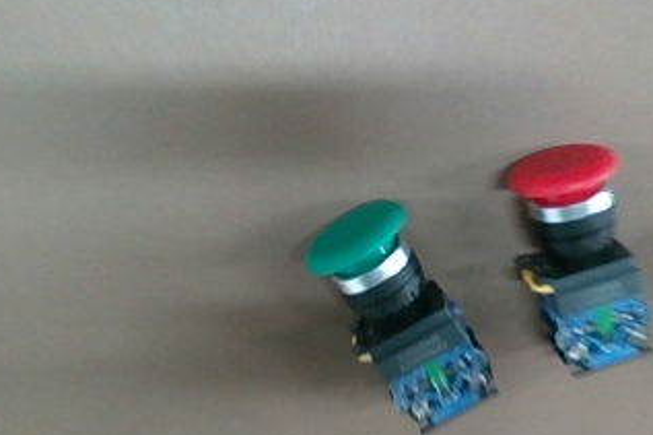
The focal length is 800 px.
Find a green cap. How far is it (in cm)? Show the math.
Pixel: (353, 246)
Opposite edges: (313, 271), (405, 210)
Apparent size = sqrt((405 - 313)^2 + (271 - 210)^2) = 110 px
Actual size: about 3.8 cm
Distance = focal length * actual size / apparent size = 800 * 3.8 / 110 = 27.6 cm
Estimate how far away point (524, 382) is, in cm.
31.9
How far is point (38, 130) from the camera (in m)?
0.270
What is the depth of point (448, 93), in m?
0.289
